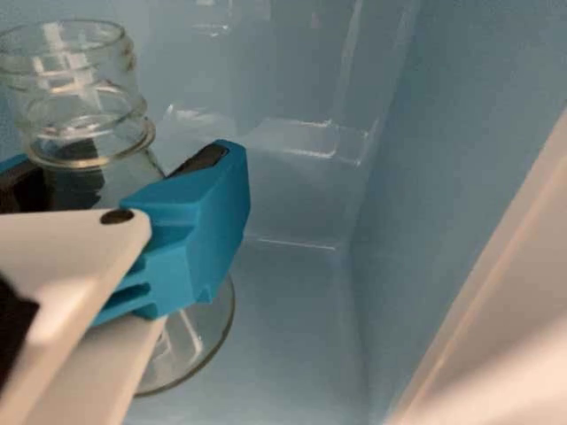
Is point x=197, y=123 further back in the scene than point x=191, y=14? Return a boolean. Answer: true
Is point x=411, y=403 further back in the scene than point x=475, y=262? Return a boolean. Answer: true
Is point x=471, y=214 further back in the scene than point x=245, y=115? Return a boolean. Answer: false
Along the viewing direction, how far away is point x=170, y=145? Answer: 220 millimeters
